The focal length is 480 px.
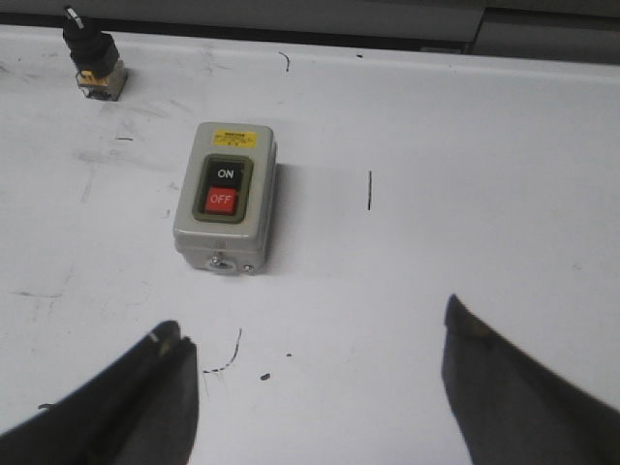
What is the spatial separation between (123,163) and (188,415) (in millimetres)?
314

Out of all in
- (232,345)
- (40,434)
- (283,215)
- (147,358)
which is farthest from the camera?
(283,215)

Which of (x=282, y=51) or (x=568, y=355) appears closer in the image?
(x=568, y=355)

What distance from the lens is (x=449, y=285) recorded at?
33.5 centimetres

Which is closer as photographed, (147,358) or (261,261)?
(147,358)

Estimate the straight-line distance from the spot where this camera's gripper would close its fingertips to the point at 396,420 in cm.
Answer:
20.0

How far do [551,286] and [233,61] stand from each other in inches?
12.93

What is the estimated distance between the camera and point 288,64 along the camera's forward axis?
0.448 meters

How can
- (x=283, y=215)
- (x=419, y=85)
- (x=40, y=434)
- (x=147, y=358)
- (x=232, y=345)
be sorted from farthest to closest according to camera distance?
(x=419, y=85) > (x=283, y=215) > (x=232, y=345) > (x=147, y=358) > (x=40, y=434)

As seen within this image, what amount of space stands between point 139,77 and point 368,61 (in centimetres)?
21.2

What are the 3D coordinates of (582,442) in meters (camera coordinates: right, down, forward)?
(0.036, 0.029, 0.063)

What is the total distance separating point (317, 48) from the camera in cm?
45.8

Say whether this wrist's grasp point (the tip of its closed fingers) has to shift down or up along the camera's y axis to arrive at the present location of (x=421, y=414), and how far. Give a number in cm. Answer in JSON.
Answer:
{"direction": "down", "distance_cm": 8.5}

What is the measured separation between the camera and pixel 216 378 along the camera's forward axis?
0.300m

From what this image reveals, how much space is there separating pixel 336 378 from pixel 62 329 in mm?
181

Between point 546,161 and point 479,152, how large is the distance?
5.4 cm

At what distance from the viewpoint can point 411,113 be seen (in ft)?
1.373

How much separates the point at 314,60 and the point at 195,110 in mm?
123

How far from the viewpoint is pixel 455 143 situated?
40.2 centimetres

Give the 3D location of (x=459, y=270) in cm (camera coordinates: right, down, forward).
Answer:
(10.9, 3.5, 34.1)

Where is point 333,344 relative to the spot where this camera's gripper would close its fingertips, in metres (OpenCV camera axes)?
(0.014, 0.048, 0.195)

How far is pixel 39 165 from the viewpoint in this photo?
38.3 centimetres

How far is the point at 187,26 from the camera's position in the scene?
469mm

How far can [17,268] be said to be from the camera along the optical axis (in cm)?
33.7

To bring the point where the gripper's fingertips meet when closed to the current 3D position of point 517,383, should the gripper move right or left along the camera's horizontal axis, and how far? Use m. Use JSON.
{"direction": "right", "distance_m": 0.032}

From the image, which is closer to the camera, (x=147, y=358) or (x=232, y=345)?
(x=147, y=358)

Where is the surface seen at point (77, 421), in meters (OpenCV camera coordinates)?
(-0.035, 0.030, 0.073)
